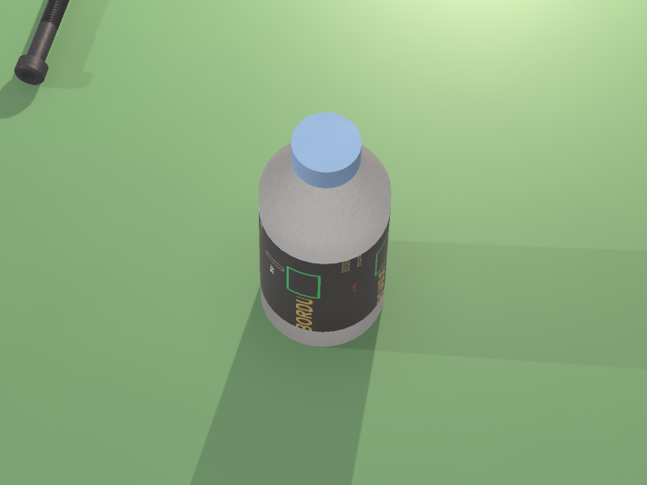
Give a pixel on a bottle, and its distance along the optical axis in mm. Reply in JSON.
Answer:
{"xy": [323, 234], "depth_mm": 1071}

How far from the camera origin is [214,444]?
1130 millimetres

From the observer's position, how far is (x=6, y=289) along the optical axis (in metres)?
1.168

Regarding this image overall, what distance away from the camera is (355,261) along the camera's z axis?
1091 mm

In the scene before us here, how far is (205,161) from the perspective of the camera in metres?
1.204

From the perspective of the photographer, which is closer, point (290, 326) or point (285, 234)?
point (285, 234)

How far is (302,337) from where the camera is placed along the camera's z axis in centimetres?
115.1

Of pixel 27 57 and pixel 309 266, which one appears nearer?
pixel 309 266

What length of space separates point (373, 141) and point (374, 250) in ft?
0.413

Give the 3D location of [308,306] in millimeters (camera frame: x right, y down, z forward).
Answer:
(-7, 29, 1123)

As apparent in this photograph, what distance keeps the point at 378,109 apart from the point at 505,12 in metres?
0.087

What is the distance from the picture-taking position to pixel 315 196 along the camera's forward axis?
1063 millimetres

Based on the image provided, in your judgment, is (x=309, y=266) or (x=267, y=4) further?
(x=267, y=4)

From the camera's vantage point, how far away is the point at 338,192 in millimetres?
1062

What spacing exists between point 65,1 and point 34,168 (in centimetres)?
9.3

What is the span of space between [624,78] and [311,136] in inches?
9.33

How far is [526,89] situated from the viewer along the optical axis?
122.7 cm

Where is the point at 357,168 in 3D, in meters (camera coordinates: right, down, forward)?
(0.015, -0.032, 1.060)
